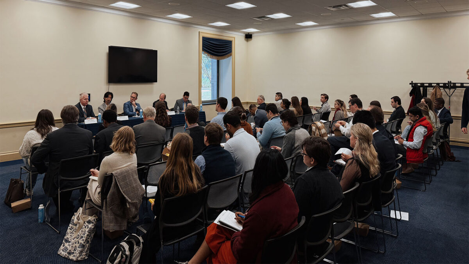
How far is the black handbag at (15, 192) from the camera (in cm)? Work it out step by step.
Edges: (18, 178), (10, 207)
Real size ≈ 39.7 cm
Size in the image = √((18 - 10)² + (207 - 178)²) = 30 px
Focal length ≈ 320 px
Distance from the camera = focal length · real size / size in the image = 320 · 39.7 / 30 = 423.5 cm
